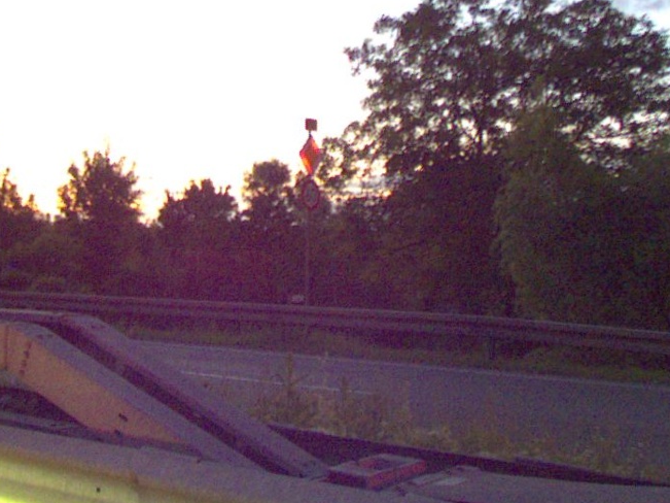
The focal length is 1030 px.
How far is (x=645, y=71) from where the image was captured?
33259 mm

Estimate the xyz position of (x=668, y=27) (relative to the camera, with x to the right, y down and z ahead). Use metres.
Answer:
(9.98, -6.64, 32.89)

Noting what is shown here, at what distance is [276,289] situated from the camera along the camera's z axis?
35.4m

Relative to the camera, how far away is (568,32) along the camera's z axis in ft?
120

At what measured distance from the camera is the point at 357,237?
34.5m

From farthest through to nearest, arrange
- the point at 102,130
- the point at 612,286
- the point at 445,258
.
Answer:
the point at 102,130
the point at 445,258
the point at 612,286

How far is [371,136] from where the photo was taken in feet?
124

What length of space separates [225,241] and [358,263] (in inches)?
227

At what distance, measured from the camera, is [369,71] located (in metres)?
37.2

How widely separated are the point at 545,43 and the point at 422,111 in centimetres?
502

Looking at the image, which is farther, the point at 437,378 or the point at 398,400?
the point at 437,378

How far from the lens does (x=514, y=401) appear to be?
39.2 ft

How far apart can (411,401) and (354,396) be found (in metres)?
0.67

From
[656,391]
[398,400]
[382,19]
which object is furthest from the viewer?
[382,19]

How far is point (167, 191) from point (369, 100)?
4371 cm

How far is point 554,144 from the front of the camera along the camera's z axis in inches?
753

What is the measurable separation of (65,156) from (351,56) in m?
13.9

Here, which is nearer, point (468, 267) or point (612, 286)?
point (612, 286)

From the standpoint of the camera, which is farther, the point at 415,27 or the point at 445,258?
the point at 445,258

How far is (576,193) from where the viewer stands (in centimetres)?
1976

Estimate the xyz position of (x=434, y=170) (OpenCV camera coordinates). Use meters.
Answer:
(3.00, -2.46, 32.68)

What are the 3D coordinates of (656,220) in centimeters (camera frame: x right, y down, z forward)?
(553, -55, 1898)

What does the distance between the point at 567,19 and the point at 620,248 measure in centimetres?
1862
